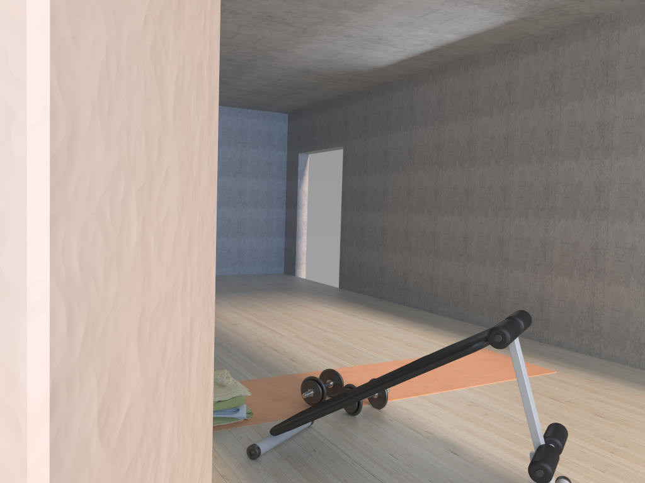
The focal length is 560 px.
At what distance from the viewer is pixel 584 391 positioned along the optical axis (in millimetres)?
3669

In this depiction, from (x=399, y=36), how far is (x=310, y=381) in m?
3.45

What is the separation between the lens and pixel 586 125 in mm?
4629

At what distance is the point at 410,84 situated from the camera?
668cm

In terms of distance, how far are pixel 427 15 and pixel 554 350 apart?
3013 mm

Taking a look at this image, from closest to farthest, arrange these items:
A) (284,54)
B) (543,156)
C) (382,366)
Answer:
(382,366), (543,156), (284,54)

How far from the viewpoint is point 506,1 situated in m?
4.25

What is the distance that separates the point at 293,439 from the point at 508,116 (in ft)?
12.8

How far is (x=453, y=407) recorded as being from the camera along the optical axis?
10.8 feet

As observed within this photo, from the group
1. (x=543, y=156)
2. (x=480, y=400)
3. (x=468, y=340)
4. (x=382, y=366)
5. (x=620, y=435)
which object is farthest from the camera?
(x=543, y=156)

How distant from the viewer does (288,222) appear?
9648mm

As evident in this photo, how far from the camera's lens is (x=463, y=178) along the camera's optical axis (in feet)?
19.4

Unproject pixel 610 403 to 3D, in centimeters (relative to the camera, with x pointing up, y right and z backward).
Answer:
(-100, 178, -345)

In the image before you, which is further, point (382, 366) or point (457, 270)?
point (457, 270)

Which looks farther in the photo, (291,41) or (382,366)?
(291,41)

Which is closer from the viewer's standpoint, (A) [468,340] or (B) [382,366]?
(A) [468,340]

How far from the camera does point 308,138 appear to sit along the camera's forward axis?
8969 mm

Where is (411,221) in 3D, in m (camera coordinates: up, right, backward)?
(0.24, 1.06, -6.67)

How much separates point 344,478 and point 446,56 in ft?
15.3

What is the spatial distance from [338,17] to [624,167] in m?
2.60

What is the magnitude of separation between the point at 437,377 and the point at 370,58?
11.8 feet

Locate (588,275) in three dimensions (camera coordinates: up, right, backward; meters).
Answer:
(-0.28, 2.20, -4.62)

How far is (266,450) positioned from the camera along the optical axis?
8.45ft
